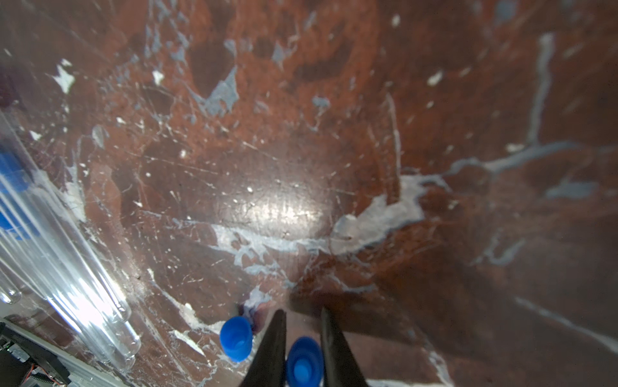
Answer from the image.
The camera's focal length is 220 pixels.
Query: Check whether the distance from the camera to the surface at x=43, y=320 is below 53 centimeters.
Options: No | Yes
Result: Yes
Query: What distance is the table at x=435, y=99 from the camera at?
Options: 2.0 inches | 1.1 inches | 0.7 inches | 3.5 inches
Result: 2.0 inches
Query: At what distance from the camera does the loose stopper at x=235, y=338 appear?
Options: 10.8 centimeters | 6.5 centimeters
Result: 10.8 centimeters
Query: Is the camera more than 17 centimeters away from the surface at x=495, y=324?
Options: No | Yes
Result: No
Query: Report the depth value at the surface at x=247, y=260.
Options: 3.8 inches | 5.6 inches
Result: 3.8 inches
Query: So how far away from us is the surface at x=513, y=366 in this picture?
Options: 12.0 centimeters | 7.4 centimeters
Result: 7.4 centimeters
